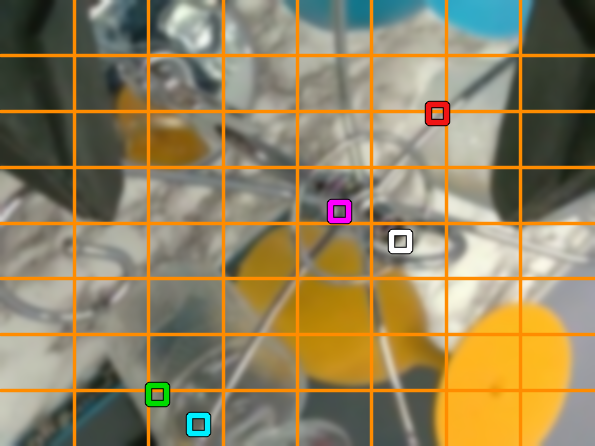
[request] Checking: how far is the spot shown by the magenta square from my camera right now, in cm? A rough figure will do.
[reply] 27 centimeters
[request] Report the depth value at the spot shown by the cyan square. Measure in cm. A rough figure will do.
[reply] 27 centimeters
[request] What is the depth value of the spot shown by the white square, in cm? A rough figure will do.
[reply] 27 centimeters
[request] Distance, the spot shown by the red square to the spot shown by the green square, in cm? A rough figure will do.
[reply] 15 centimeters
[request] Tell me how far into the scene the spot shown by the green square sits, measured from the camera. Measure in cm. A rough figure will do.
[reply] 29 centimeters
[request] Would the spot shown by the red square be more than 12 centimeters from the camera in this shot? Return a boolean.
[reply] True
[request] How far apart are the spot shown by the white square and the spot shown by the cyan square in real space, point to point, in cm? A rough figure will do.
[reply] 10 centimeters
